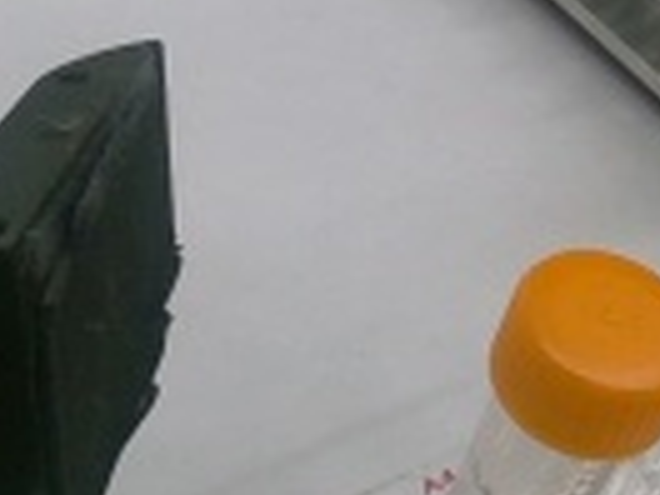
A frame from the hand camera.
- between point <397, 307> and the orange-capped tube near <592, 352> which is further from camera
= point <397, 307>
- between point <207, 372> and point <177, 2> which is further from camera
= point <177, 2>
- between point <617, 17> and point <187, 227> which is further from camera
= point <617, 17>
